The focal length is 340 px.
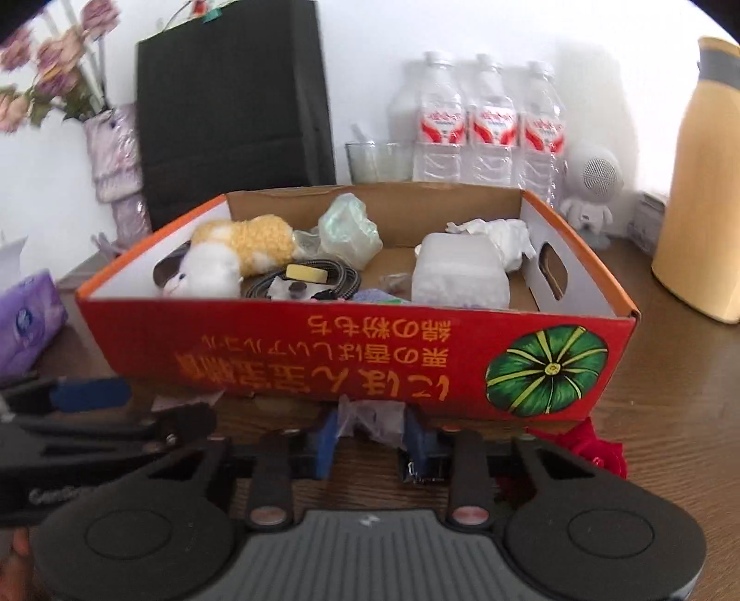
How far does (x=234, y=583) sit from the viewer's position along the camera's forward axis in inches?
1.49

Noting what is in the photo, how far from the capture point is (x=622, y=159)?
35.2 centimetres

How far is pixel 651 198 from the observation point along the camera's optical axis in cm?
33.9

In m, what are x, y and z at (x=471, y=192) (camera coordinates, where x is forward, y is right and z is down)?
(0.308, 0.096, -0.138)

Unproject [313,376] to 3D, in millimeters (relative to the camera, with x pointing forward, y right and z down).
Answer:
(166, -29, 21)

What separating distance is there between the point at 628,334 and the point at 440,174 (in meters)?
0.321

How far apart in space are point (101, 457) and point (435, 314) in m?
0.136

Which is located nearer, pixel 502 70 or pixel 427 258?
pixel 427 258

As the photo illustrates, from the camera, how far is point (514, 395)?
15.4cm

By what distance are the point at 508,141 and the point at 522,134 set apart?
0.85 inches

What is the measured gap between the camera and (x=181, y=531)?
1.81 inches

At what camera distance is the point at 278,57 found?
0.266m

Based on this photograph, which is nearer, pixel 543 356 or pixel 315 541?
pixel 315 541

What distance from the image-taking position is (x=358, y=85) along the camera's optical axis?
1.213 ft

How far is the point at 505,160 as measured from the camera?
354mm

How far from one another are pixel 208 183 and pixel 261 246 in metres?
0.170

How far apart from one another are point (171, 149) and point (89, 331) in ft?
0.826

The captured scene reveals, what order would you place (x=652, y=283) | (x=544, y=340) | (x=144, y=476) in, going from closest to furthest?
(x=144, y=476) < (x=544, y=340) < (x=652, y=283)

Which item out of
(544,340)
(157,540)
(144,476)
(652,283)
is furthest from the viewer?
(652,283)

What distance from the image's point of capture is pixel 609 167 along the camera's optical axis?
0.310 meters

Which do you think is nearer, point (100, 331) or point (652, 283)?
point (100, 331)

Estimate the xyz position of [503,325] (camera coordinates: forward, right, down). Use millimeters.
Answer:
(130, 52, -3)

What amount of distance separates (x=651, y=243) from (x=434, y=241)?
0.346 meters
